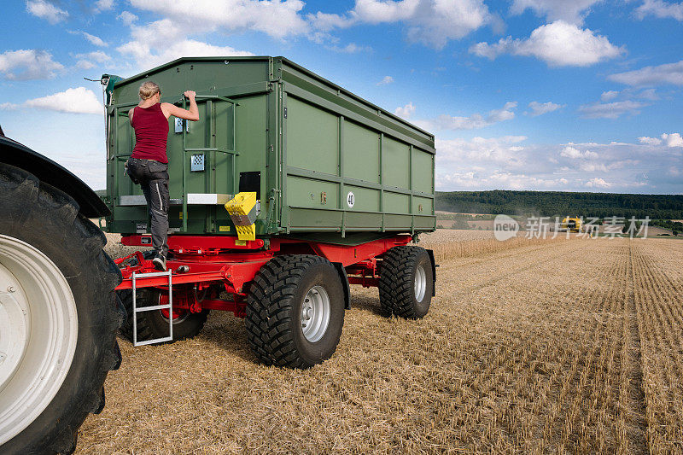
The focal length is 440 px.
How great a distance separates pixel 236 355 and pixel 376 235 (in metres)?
2.90

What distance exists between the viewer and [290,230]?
441cm

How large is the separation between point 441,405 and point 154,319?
3.31 meters

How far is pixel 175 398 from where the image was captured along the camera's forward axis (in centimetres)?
371

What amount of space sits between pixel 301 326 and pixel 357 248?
2.03 meters

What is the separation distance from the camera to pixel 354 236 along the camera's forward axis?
616 centimetres

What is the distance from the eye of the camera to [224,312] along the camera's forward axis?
24.6 feet

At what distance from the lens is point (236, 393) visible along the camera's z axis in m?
3.87

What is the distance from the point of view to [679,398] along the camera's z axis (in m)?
4.16

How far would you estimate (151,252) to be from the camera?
167 inches

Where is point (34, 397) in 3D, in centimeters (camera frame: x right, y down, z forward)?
(-152, 84, 216)

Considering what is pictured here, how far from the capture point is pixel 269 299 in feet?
13.9

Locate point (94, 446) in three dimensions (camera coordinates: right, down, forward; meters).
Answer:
(-1.66, 1.47, 2.94)

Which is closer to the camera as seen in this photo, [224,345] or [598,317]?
[224,345]

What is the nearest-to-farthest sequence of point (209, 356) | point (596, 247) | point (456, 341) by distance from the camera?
point (209, 356) → point (456, 341) → point (596, 247)

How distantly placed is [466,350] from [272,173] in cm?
324

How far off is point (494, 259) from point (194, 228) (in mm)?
16436

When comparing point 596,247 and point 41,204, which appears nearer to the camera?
point 41,204

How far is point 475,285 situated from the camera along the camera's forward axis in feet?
36.0

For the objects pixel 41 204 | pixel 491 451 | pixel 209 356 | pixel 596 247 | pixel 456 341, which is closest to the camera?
pixel 41 204

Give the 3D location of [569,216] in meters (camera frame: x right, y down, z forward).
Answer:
(32.97, -1.61, 63.22)

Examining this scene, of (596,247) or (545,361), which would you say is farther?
(596,247)

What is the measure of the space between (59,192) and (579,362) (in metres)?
5.43
